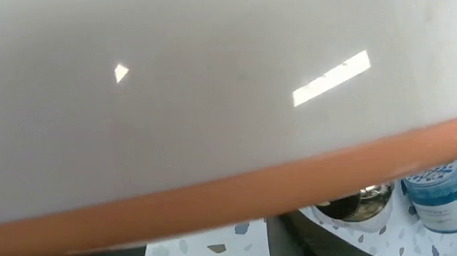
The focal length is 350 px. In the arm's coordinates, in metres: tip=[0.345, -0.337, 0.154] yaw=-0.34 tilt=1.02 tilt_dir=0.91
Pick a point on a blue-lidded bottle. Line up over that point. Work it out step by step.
Blue-lidded bottle: pixel (439, 191)
Going straight down, the gripper lands at: (129, 188)
Gap right in the picture: about 0.326 m
Gap up in the picture: about -0.006 m
Picture right, in the arm's axes = (cos(yaw), sin(yaw)) = (cos(-0.34), sin(-0.34)) = (0.943, -0.333)
Picture up, in the arm's axes = (-sin(yaw), cos(yaw)) = (0.333, 0.943)
Move = gap right * picture right + gap up * picture up = 0.326 * (0.943, -0.333) + (-0.006) * (0.333, 0.943) = (0.305, -0.114) m
Goal = tip + move = (0.345, -0.337) + (0.305, -0.114) = (0.650, -0.451) m
Distance to move = sqrt(0.305^2 + (-0.114)^2) = 0.326 m
Lined up already (within 0.02 m)? 0.326 >= 0.02, so no
